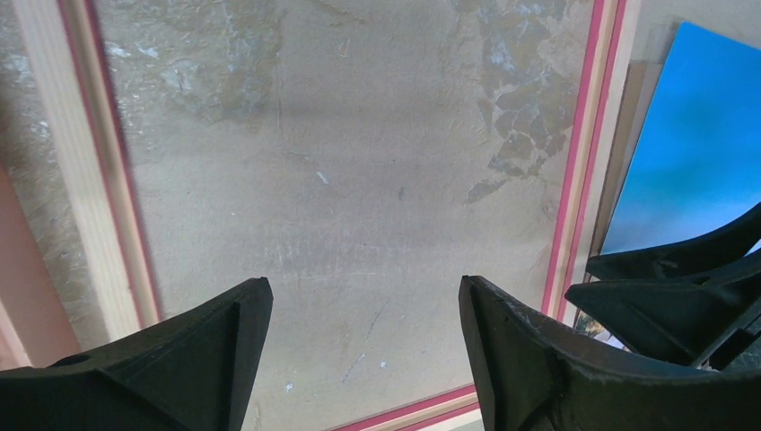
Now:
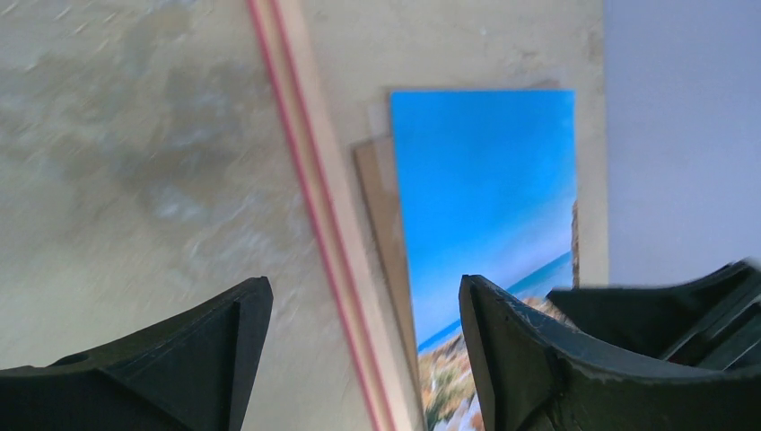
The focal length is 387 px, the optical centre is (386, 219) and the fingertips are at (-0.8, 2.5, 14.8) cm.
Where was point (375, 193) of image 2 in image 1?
[629, 109]
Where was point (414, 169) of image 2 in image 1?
[666, 102]
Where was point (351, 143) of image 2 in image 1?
[630, 58]
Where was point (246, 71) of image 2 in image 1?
out of view
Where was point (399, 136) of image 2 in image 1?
[668, 67]
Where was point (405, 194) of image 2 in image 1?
[649, 121]
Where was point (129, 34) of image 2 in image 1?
out of view
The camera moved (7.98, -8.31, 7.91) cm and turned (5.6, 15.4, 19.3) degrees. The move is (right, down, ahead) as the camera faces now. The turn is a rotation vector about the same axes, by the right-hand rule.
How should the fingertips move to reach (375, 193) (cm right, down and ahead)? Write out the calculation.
In image 1: (629, 109)
Lens distortion: small
With the camera's turn undone = (629, 109) rotated by (-5.6, -15.4, -19.3) degrees = (464, 110)
Shift in x = 464 − 375 = 89 px
Pixels from centre = 464 − 386 = 78 px
Depth = (focal length × move right − pixels from centre × move ahead) / shift = (387 × 7.98 − 78 × 7.91) / 89 = (3088.26 − 616.98) / 89 = 2471.28 / 89 = 27.8 cm
Right of the camera = (x − centre x) × depth / focal length = (375 − 386) × 27.8 / 387 = -0.8 cm
Down from the camera = (y − centre y) × depth / focal length = (193 − 219) × 27.8 / 387 = -1.9 cm
Offset = (right, down, depth) − fingertips = (-0.8, -1.9, 27.8) − (-0.8, 2.5, 14.8) = (0.0, -4.4, 13.0) cm
Between the fingers? no
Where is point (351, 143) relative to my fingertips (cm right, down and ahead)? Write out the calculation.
In image 1: (630, 58)
Lens distortion: small
With the camera's turn undone = (630, 58) rotated by (-5.6, -15.4, -19.3) degrees = (449, 68)
Shift in x = 449 − 351 = 98 px
Pixels from centre = 449 − 386 = 63 px
Depth = (focal length × move right − pixels from centre × move ahead) / shift = (387 × 7.98 − 63 × 7.91) / 98 = (3088.26 − 498.33) / 98 = 2589.93 / 98 = 26.4 cm
Right of the camera = (x − centre x) × depth / focal length = (351 − 386) × 26.4 / 387 = -2.4 cm
Down from the camera = (y − centre y) × depth / focal length = (143 − 219) × 26.4 / 387 = -5.2 cm
Offset = (right, down, depth) − fingertips = (-2.4, -5.2, 26.4) − (-0.8, 2.5, 14.8) = (-1.6, -7.7, 11.6) cm
Between the fingers? no
